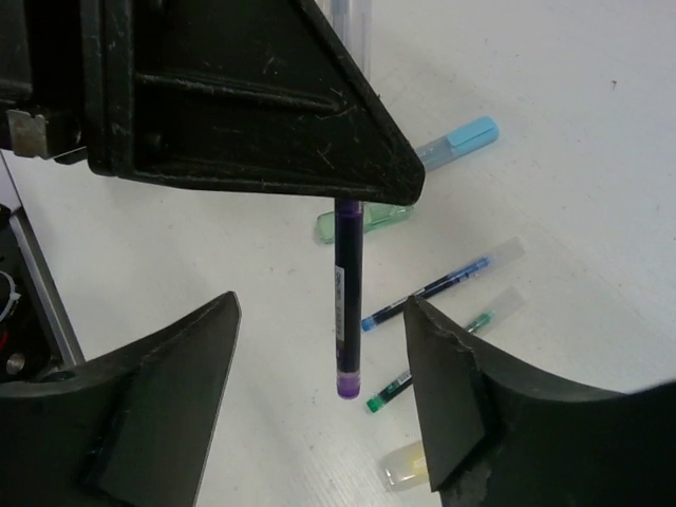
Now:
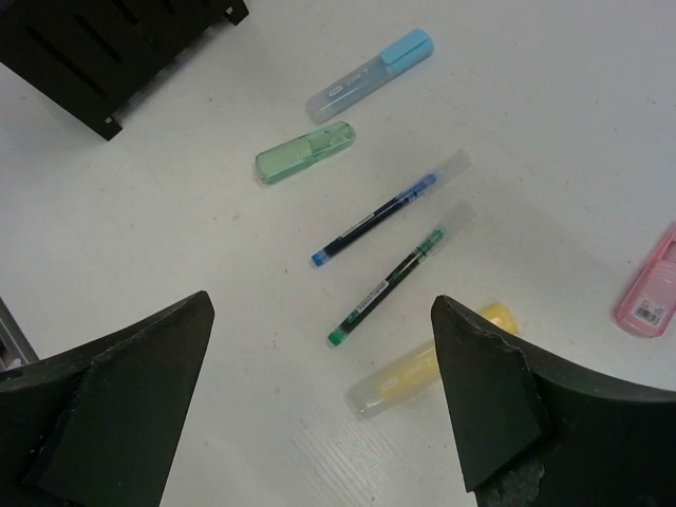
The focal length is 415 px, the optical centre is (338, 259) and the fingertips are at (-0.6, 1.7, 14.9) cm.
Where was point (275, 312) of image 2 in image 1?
[318, 369]
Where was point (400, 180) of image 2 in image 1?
[454, 258]
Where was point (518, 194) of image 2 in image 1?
[568, 289]
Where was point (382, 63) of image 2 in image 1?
[448, 145]
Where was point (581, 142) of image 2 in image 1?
[637, 244]
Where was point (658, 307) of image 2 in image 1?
out of view
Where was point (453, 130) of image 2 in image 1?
[510, 216]
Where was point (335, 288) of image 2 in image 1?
[378, 356]
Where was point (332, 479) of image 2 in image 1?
out of view
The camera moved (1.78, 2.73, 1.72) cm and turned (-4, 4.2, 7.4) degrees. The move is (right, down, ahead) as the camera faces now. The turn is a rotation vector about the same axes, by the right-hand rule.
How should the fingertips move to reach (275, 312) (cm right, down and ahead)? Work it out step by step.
Match in image 1: (318, 369)
Lens distortion: small
Without the rotation = (318, 369) rotated by (4, -4.2, -7.4) degrees = (300, 343)
Shift in y = 343 - 312 = 31 px
Pixels from centre = 343 - 259 = 84 px
Depth = (focal length * move down - pixels from centre * move ahead) / shift = (415 * 2.73 - 84 * 1.72) / 31 = (1132.95 - 144.48) / 31 = 988.47 / 31 = 31.9 cm
Right of the camera = (x - centre x) * depth / focal length = (275 - 338) * 31.9 / 415 = -4.8 cm
Down from the camera = (y - centre y) * depth / focal length = (312 - 259) * 31.9 / 415 = 4.1 cm
From the fingertips = (right, down, depth) - fingertips = (-4.8, 4.1, 31.9) - (-0.6, 1.7, 14.9) = (-4.2, 2.4, 17.0) cm
Would the fingertips close on that exact spot? no
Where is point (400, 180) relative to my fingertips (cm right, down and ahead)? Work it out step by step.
Match in image 1: (454, 258)
Lens distortion: small
Without the rotation = (454, 258) rotated by (4, -4.2, -7.4) degrees = (419, 217)
Shift in y = 217 - 180 = 37 px
Pixels from centre = 217 - 259 = -42 px
Depth = (focal length * move down - pixels from centre * move ahead) / shift = (415 * 2.73 - (-42) * 1.72) / 37 = (1132.95 - (-72.24)) / 37 = 1205.19 / 37 = 32.6 cm
Right of the camera = (x - centre x) * depth / focal length = (400 - 338) * 32.6 / 415 = 4.9 cm
Down from the camera = (y - centre y) * depth / focal length = (180 - 259) * 32.6 / 415 = -6.2 cm
From the fingertips = (right, down, depth) - fingertips = (4.9, -6.2, 32.6) - (-0.6, 1.7, 14.9) = (5.5, -7.9, 17.7) cm
Would the fingertips close on that exact spot? no
